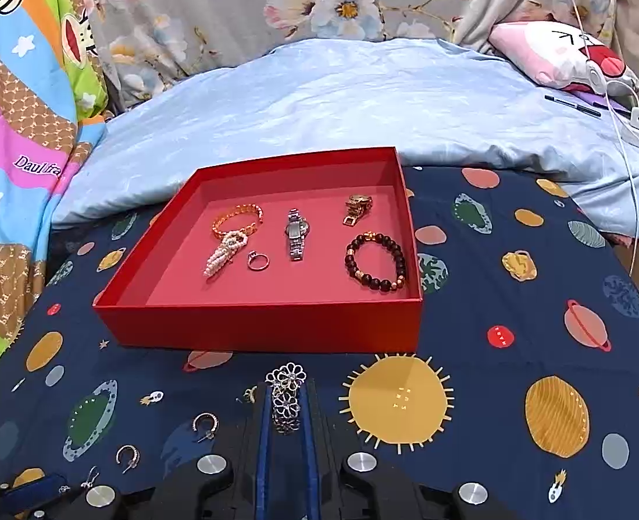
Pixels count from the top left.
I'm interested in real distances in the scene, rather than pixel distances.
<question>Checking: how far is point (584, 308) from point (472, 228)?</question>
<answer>13 cm</answer>
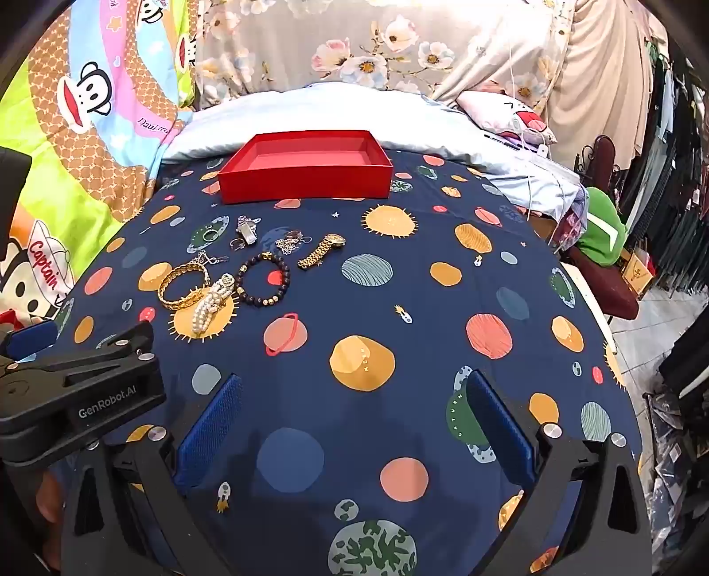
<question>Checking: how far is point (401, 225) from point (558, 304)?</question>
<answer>21 cm</answer>
